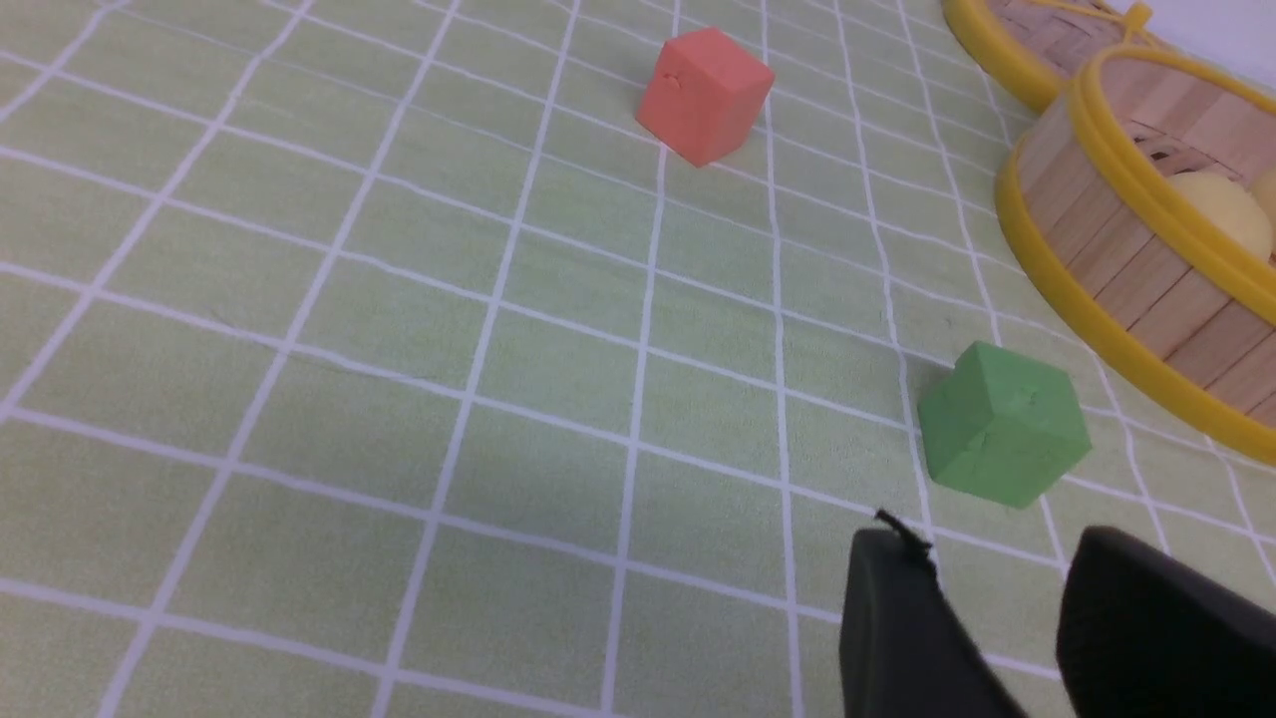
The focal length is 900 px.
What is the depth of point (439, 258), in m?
0.28
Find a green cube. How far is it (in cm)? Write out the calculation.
Position in the image: (1003, 422)
Edges: (921, 399), (1084, 454)
Span in the image = sqrt((1084 - 921)**2 + (454 - 399)**2) = 172 px
Actual span ~ 5.3 cm
Distance = focal length * actual span / span in the image = 900 * 5.3 / 172 = 27.7 cm
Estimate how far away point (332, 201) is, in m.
0.28
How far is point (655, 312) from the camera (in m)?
0.30
